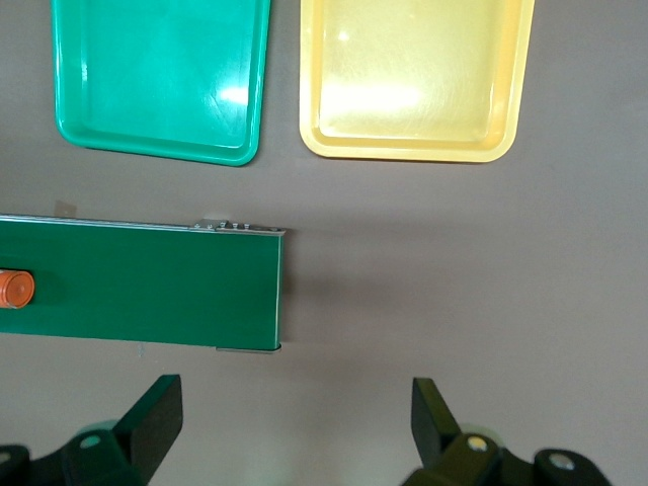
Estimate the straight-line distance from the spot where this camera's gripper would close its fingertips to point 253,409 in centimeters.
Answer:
48.6

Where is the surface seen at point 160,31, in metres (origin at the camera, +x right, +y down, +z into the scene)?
(-0.205, -0.262, 0.478)

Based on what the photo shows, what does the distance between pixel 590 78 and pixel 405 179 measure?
25.7 cm

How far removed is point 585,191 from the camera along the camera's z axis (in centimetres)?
51.4

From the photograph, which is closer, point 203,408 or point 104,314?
point 104,314

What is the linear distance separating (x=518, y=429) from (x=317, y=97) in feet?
1.88

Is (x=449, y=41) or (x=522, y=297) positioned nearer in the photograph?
(x=449, y=41)

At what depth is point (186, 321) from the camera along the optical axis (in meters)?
0.49

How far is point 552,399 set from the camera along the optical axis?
58.6cm

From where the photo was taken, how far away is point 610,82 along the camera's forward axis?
0.48 meters

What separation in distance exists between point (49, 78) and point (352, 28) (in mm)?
388

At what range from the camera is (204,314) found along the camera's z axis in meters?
0.49

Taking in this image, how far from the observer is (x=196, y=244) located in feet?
1.53

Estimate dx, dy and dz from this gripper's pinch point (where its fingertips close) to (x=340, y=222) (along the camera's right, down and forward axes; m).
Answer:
(0.030, -0.090, 0.366)

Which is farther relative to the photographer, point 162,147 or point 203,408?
point 203,408

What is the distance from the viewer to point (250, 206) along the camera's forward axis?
526 mm

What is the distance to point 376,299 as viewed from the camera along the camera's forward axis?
21.80 inches

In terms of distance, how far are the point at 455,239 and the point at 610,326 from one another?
26.5cm

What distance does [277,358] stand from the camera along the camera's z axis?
578mm

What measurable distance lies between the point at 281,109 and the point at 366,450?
0.52 m

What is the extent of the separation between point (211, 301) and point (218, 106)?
9.69 inches

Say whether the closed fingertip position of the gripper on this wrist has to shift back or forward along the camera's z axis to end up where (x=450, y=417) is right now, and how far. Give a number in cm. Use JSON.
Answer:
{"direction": "back", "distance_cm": 4.6}

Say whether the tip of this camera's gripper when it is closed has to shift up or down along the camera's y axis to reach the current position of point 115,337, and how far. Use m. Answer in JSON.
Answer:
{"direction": "down", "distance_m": 0.059}

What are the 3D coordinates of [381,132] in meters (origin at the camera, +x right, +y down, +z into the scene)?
(0.070, -0.144, 0.502)

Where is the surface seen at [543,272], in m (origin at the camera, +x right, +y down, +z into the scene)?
(0.301, 0.039, 0.541)
